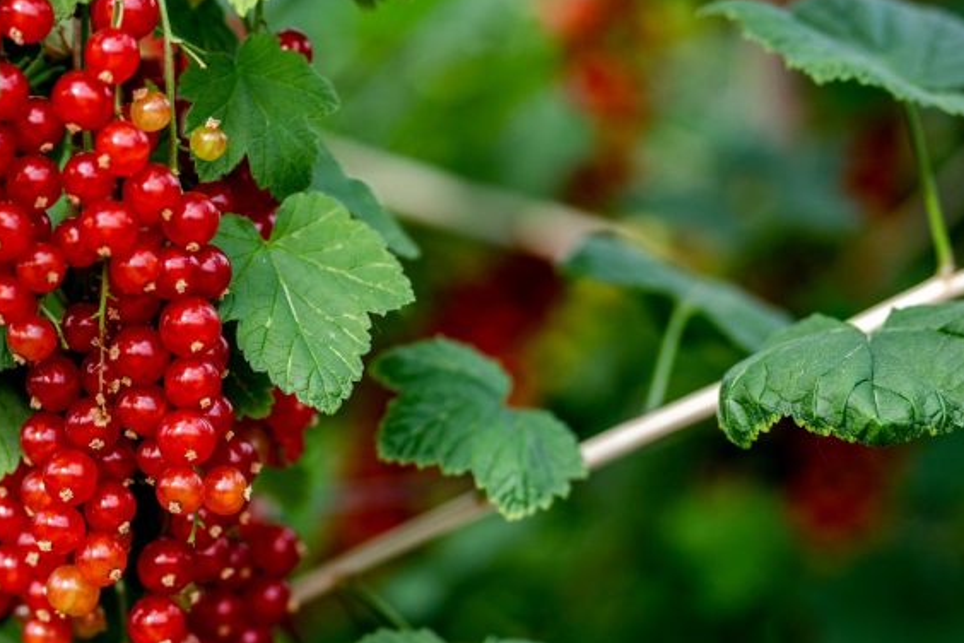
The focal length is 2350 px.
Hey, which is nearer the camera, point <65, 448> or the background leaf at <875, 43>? Point <65, 448>.
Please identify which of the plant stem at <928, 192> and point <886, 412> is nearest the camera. The nearer one is point <886, 412>.
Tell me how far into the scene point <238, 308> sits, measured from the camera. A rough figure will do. Close to 34 centimeters.
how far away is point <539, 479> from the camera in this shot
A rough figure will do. Approximately 38 centimeters.
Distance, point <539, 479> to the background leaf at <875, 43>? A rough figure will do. Roughly 12 centimeters.
